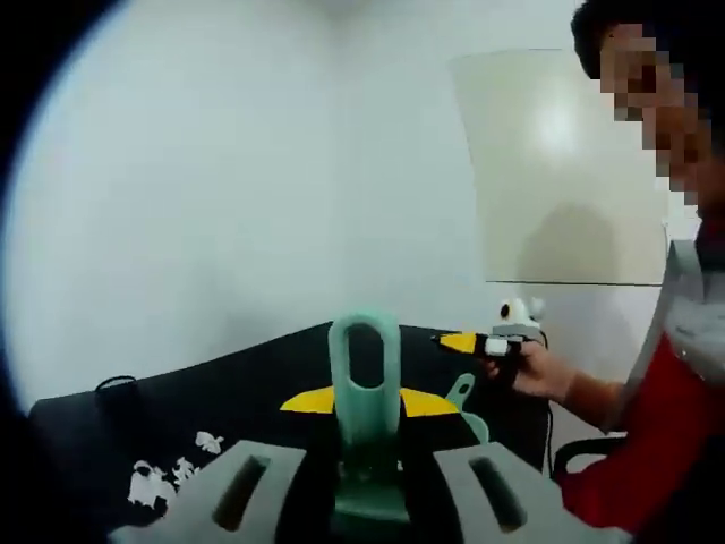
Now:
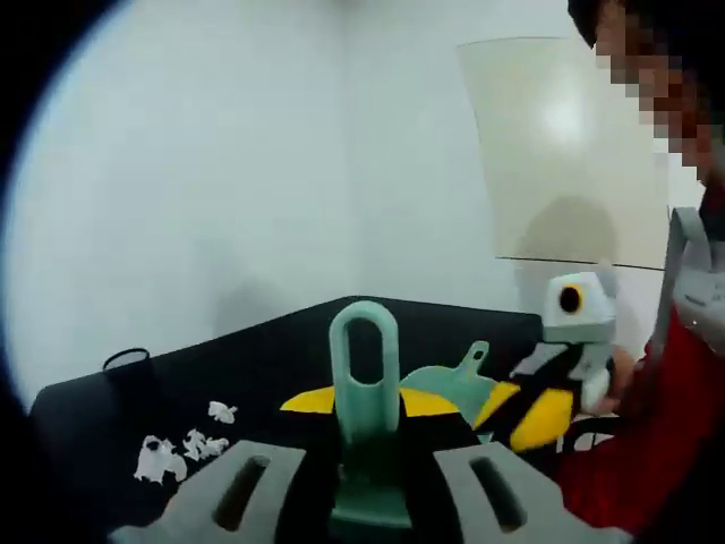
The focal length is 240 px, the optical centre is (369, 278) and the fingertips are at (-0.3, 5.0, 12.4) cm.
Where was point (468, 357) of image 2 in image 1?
[454, 390]
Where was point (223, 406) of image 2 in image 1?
[210, 436]
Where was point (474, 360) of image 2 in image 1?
[459, 395]
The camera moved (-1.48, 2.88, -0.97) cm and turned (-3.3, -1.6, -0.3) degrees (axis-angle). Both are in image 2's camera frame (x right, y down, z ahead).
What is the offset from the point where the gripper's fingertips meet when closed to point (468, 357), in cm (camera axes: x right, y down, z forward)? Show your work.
Same point in image 1: (454, 390)
Lens distortion: too large to triangulate
Depth ≈ 33.0 cm
Right of the camera ≈ 15.0 cm
Down from the camera ≈ 12.0 cm
Offset = (right, down, depth) - fingertips = (15.0, 12.0, 33.0) - (-0.3, 5.0, 12.4) = (15.3, 7.0, 20.6) cm
Between the fingers? no
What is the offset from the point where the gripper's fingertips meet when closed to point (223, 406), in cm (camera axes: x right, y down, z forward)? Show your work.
Same point in image 1: (210, 436)
Lens distortion: too large to triangulate
Depth ≈ 24.3 cm
Right of the camera ≈ -19.6 cm
Down from the camera ≈ 17.1 cm
Offset = (right, down, depth) - fingertips = (-19.6, 17.1, 24.3) - (-0.3, 5.0, 12.4) = (-19.3, 12.1, 11.9) cm
Between the fingers? no
